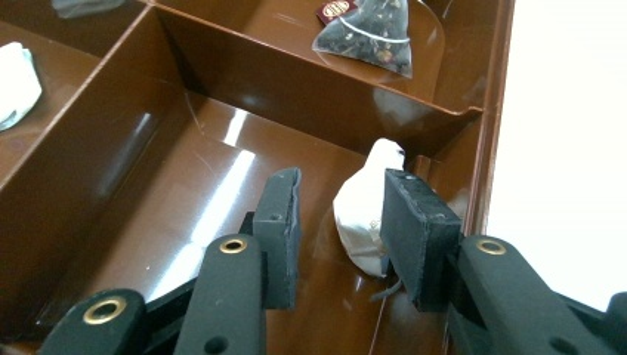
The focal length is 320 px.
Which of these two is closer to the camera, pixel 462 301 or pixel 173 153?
pixel 462 301

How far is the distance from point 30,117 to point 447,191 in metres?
0.18

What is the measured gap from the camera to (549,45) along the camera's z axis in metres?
0.20

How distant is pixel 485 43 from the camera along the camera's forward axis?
0.412 feet

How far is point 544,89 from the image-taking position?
0.19 metres

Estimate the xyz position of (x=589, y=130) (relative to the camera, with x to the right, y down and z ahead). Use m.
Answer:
(0.159, -0.027, 0.184)

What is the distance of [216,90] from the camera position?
151 millimetres

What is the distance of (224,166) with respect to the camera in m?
0.15

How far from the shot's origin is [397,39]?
0.17 m

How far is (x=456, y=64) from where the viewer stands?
15.4 cm

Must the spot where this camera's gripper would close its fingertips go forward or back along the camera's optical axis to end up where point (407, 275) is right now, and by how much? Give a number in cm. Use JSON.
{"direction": "back", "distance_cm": 3.7}

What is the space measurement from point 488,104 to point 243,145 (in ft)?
0.34

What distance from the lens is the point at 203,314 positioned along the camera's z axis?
5.0 centimetres

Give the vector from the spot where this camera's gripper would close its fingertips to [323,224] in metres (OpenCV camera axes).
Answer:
(-0.005, 0.013, 0.029)

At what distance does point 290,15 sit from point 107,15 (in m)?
0.09

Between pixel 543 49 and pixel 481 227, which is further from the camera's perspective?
pixel 543 49

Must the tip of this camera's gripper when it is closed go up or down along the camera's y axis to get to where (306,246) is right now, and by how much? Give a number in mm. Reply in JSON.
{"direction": "down", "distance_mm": 22}

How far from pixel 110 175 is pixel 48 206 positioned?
2.7 centimetres

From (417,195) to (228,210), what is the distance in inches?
3.49

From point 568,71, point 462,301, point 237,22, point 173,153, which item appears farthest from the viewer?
point 568,71

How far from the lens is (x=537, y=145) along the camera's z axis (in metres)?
0.17

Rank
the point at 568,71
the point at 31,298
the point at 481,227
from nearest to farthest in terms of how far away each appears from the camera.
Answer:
1. the point at 481,227
2. the point at 31,298
3. the point at 568,71

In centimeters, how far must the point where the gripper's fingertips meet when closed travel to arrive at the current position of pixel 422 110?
4.4

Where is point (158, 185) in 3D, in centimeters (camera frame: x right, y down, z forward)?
(-6.8, 0.3, 14.0)

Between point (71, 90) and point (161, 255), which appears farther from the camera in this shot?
point (71, 90)

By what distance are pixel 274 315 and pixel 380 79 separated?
12.9 cm

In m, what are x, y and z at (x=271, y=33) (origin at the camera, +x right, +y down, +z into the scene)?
(-0.024, -0.080, 0.178)
